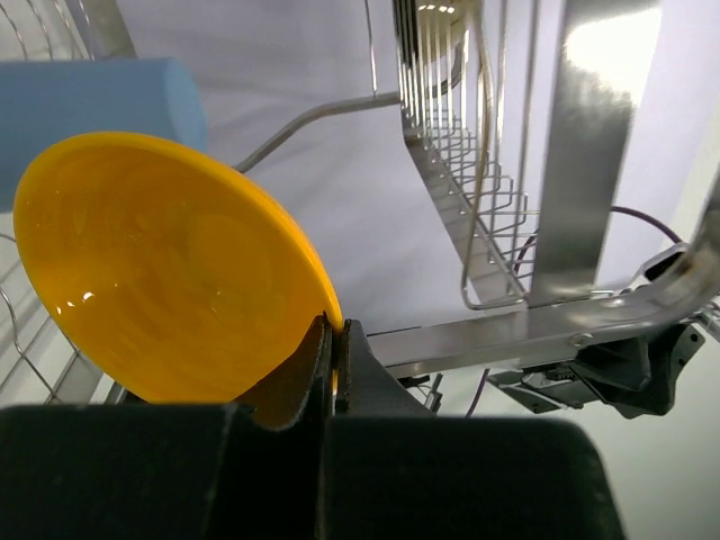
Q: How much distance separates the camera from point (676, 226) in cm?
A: 85.1
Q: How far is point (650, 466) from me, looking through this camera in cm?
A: 147.5
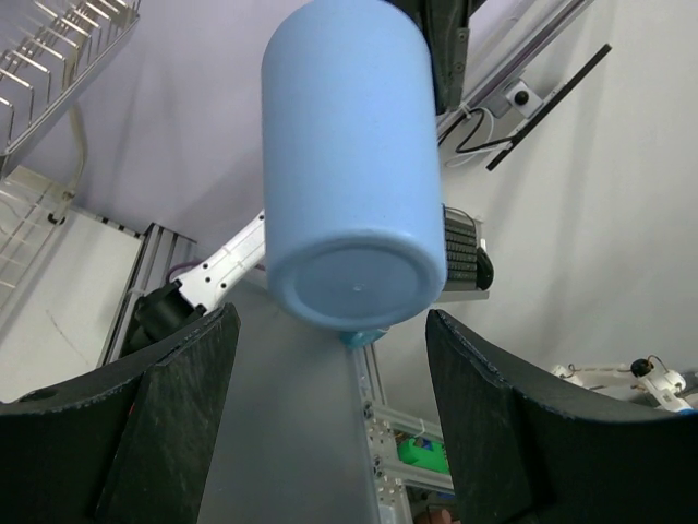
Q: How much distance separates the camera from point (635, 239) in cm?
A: 117.7
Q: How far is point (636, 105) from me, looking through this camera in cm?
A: 90.6
